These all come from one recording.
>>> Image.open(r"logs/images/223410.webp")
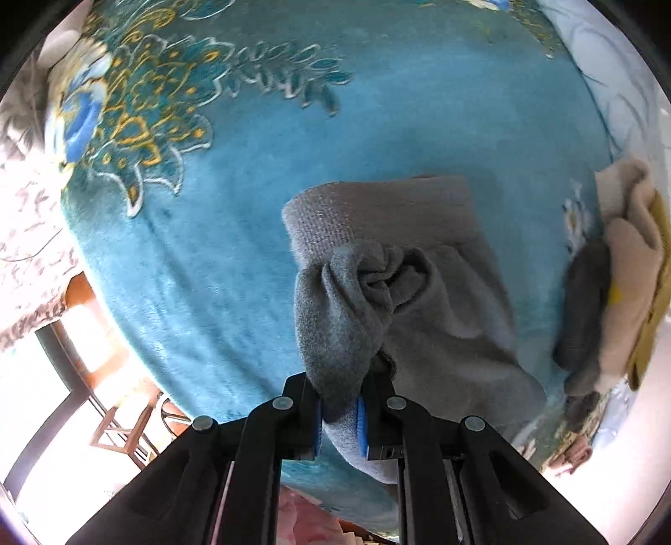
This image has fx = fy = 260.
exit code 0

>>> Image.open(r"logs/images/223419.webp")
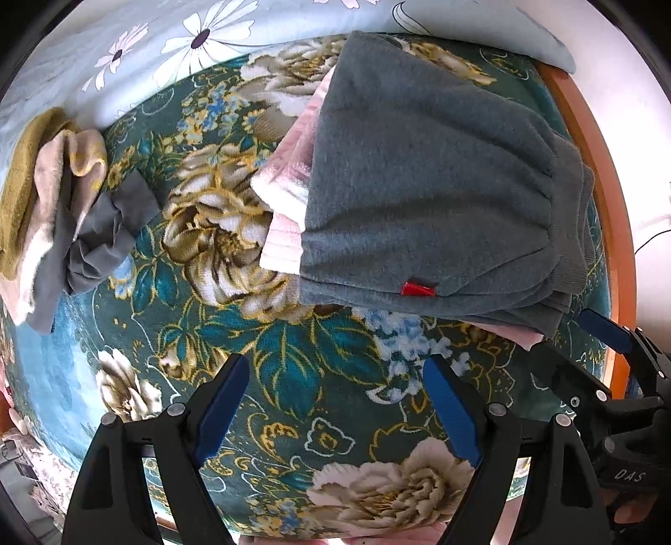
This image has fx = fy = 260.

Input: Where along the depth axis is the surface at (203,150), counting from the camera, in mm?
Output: 219 millimetres
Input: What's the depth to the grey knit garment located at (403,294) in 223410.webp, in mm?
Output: 112 millimetres
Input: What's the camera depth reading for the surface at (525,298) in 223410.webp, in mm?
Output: 180 millimetres
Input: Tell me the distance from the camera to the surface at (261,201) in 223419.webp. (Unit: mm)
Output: 220 millimetres
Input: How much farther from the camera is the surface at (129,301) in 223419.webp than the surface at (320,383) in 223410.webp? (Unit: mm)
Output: 126 millimetres
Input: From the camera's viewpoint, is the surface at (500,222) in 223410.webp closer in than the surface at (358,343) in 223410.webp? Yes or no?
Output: no
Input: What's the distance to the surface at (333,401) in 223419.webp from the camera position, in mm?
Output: 211 millimetres
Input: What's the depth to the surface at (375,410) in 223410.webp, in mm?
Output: 77 millimetres
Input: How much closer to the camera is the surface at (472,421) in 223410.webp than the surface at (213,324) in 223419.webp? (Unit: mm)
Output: 151 millimetres
